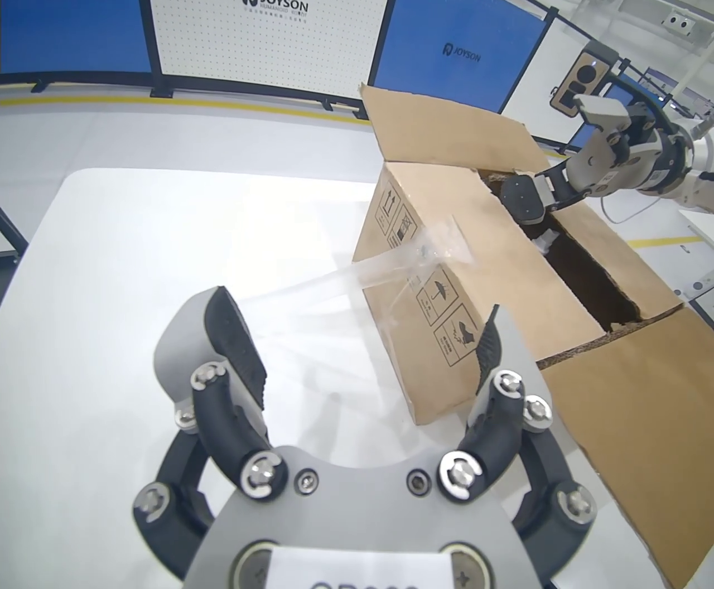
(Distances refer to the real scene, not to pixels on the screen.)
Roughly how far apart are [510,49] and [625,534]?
10.766 feet

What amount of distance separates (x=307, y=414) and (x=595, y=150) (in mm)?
375

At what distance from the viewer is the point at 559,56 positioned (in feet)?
7.65

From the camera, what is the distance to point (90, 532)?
6.87 inches

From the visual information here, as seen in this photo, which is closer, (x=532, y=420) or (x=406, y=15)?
(x=532, y=420)

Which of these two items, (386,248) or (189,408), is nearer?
(189,408)

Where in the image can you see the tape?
(390, 262)

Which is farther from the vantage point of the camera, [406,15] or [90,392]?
[406,15]

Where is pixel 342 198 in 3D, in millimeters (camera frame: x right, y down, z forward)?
(-37, -179, 494)

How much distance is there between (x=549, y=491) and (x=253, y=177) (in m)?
0.53

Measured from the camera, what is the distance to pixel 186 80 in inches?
67.73

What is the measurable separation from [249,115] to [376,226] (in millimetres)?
2102

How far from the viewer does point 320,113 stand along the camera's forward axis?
211.3cm

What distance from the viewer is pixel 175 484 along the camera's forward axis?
6.7 cm

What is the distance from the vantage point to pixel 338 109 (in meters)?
2.21

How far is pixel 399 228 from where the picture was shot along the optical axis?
0.27 meters

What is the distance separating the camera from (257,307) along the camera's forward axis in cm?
32.2

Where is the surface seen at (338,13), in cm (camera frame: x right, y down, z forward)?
(-16.8, -190.4, 168.0)
